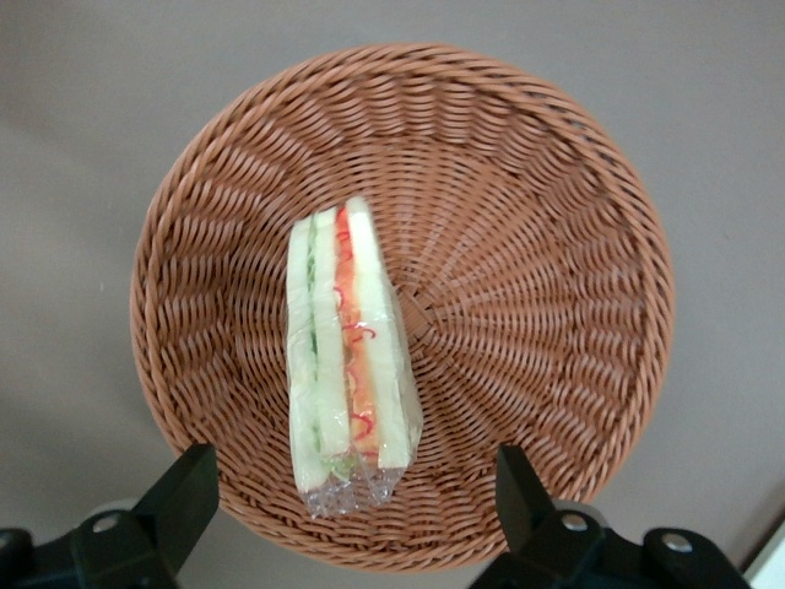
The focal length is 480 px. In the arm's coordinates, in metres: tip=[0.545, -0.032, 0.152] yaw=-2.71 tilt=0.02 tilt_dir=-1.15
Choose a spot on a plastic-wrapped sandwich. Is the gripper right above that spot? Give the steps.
Plastic-wrapped sandwich: pixel (356, 416)
Where the gripper would land: (366, 413)
Gap right in the picture ≈ -0.004 m
Gap up in the picture ≈ -0.001 m
Picture right, in the arm's axes = (cos(yaw), sin(yaw)) = (cos(-2.71), sin(-2.71)) = (-0.908, -0.418)
Picture up, in the arm's axes = (-sin(yaw), cos(yaw)) = (0.418, -0.908)
Move = gap right × picture right + gap up × picture up = -0.004 × (-0.908, -0.418) + (-0.001) × (0.418, -0.908) = (0.003, 0.003) m
Target = tip + move = (0.545, -0.032) + (0.003, 0.003) = (0.548, -0.029) m
Length of the move = √(0.003² + 0.003²) = 0.004 m
Lined up (within 0.02 m)? 0.004 < 0.02, so yes
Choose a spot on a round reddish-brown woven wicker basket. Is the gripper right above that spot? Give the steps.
Round reddish-brown woven wicker basket: pixel (521, 236)
Where the gripper would land: (366, 413)
Gap right in the picture ≈ 0.090 m
Gap up in the picture ≈ 0.072 m
Picture right, in the arm's axes = (cos(yaw), sin(yaw)) = (cos(-2.71), sin(-2.71)) = (-0.908, -0.418)
Picture up, in the arm's axes = (-sin(yaw), cos(yaw)) = (0.418, -0.908)
Move = gap right × picture right + gap up × picture up = 0.090 × (-0.908, -0.418) + 0.072 × (0.418, -0.908) = (-0.052, -0.103) m
Target = tip + move = (0.545, -0.032) + (-0.052, -0.103) = (0.493, -0.135) m
Length of the move = √((-0.052)² + (-0.103)²) = 0.115 m
Lined up (within 0.02 m)? 0.115 ≥ 0.02, so no
